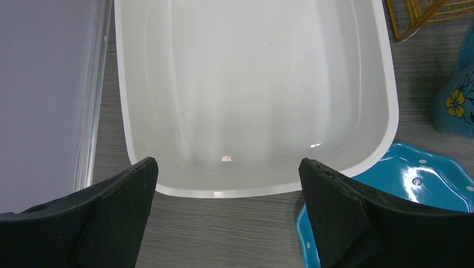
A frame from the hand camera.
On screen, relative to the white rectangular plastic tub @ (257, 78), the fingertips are lower.
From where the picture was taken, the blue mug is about 21.7 cm away.
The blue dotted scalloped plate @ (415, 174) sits 23.1 cm from the gripper's fingertips.
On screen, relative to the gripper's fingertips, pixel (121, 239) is lower.
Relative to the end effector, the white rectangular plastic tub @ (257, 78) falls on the right.
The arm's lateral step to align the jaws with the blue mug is 19.8 cm right.
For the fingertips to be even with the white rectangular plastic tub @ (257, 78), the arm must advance 18.0 cm.
